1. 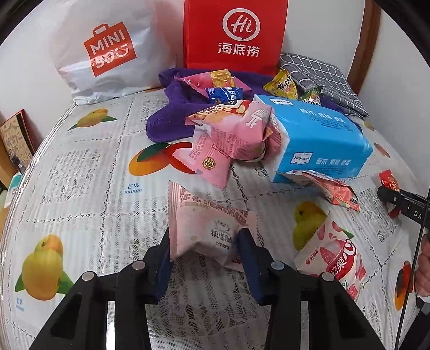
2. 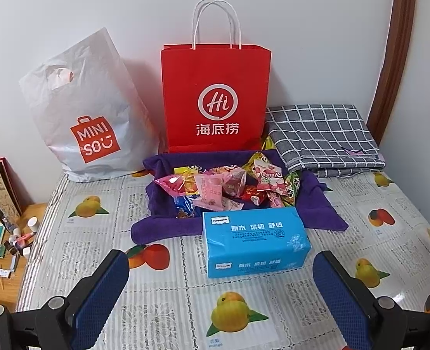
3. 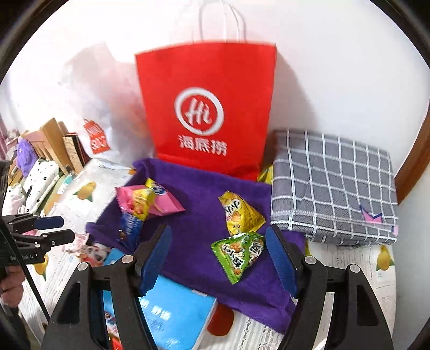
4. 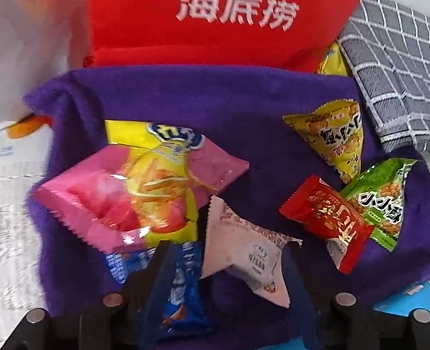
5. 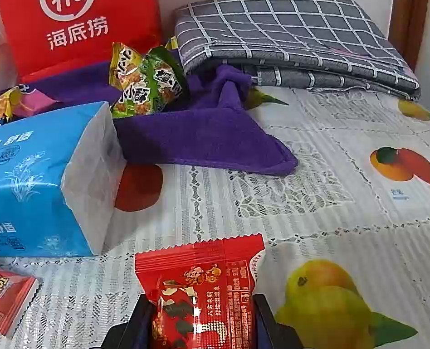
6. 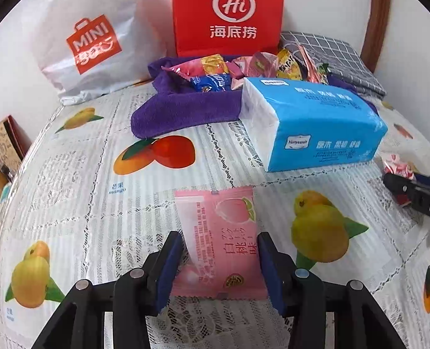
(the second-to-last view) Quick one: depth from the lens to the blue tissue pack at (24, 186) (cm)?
It's 11.0 centimetres away.
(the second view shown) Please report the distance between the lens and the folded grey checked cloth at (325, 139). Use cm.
Somewhere near 58.3 centimetres.
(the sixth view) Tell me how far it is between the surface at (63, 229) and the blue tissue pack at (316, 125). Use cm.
My estimate is 22.6 centimetres.
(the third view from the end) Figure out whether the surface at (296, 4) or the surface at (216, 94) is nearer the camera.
the surface at (296, 4)
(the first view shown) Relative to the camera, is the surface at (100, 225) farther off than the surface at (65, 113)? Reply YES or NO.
NO.
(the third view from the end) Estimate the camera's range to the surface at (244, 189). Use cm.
It's about 20.1 centimetres away.
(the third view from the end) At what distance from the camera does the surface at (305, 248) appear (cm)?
I'd say 18.6 centimetres.
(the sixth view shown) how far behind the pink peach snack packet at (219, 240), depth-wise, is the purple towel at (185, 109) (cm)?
It's 9.2 centimetres deeper.
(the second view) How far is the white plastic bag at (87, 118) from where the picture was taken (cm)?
I'd estimate 41.2 centimetres.
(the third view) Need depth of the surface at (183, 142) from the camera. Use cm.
I'd estimate 30.3 centimetres.
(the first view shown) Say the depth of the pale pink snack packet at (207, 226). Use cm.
10.3 centimetres, roughly.
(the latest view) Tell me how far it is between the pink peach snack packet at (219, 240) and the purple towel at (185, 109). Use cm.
Best guess: 14.4 centimetres.
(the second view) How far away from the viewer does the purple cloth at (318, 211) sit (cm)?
Around 39.8 centimetres.
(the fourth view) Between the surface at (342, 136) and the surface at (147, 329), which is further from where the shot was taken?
The surface at (342, 136), by depth.
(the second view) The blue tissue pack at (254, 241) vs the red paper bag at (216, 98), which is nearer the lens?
The nearer one is the blue tissue pack.
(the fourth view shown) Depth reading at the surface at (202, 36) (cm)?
19.4 centimetres from the camera.
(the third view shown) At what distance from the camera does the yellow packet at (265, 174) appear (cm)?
Depth: 31.3 centimetres.
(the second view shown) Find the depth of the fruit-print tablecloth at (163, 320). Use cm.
It's roughly 27.2 centimetres from the lens.
